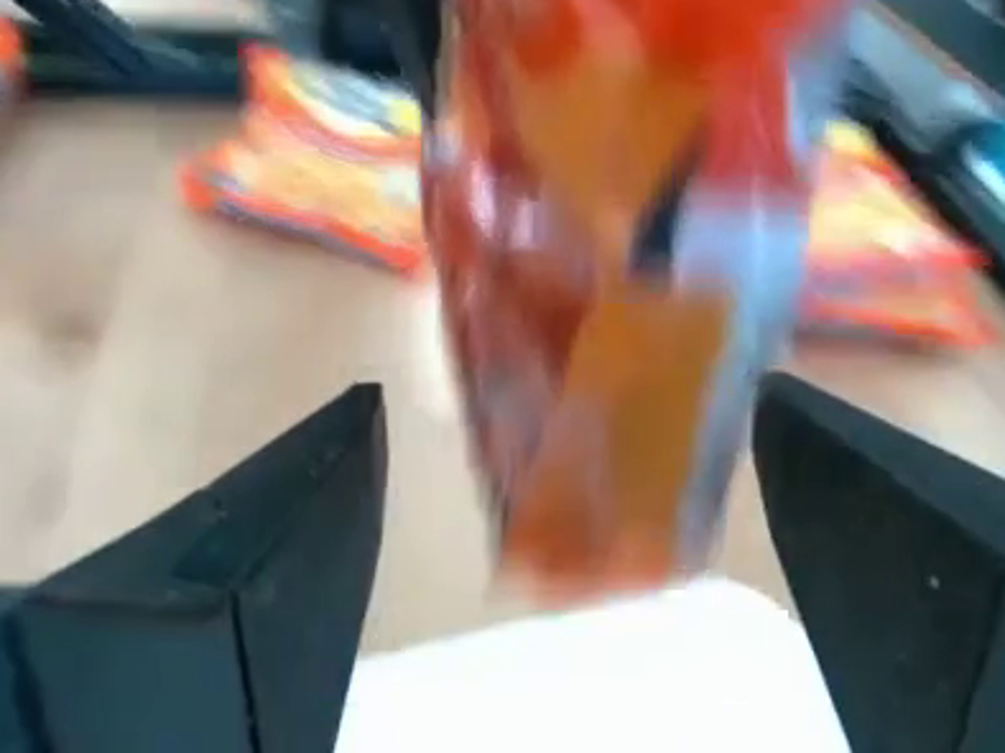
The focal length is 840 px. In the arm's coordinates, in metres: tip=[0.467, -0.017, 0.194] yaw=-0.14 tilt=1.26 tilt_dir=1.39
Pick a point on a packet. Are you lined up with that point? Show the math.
Packet: pixel (649, 167)
Where the gripper would land if lowered vertically: (563, 434)
Offset right in the image ≈ 0.002 m
Offset up in the image ≈ 0.001 m
Image right, in the arm's axes = (cos(yaw), sin(yaw)) = (cos(-0.14), sin(-0.14)) = (0.990, -0.140)
Image up, in the arm's axes = (-sin(yaw), cos(yaw)) = (0.140, 0.990)
Move = offset right × image right + offset up × image up = 0.002 × (0.990, -0.140) + 0.001 × (0.140, 0.990) = (0.002, 0.001) m
Goal = tip + move = (0.467, -0.017) + (0.002, 0.001) = (0.469, -0.016) m
Distance to move = √(0.002² + 0.001²) = 0.002 m
Lined up (within 0.02 m)? 0.002 < 0.02, so yes
